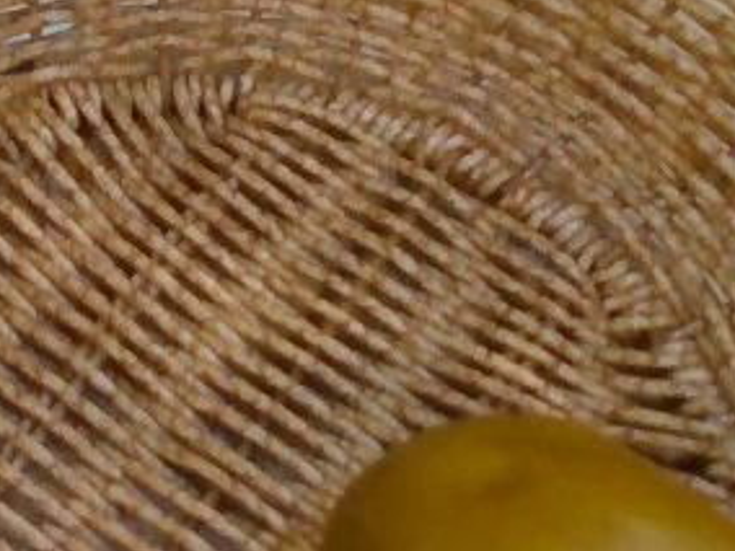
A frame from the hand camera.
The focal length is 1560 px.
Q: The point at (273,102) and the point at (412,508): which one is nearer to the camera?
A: point at (412,508)
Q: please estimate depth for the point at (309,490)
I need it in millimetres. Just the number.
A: 240
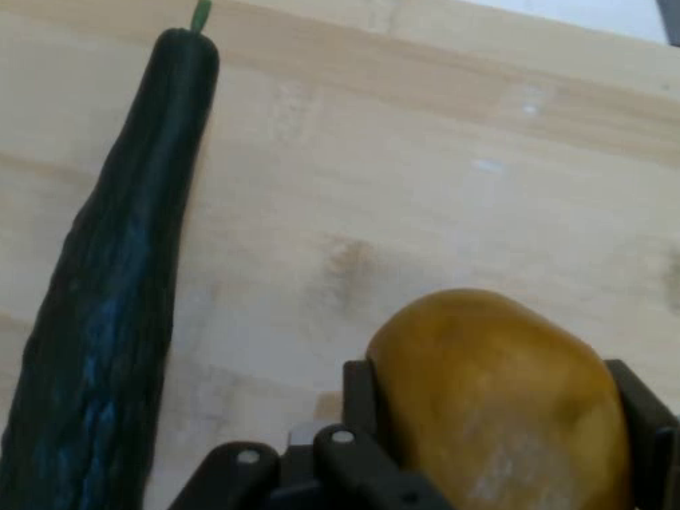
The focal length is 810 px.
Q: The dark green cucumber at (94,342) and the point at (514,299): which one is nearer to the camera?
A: dark green cucumber at (94,342)
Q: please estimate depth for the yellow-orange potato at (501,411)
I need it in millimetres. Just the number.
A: 148
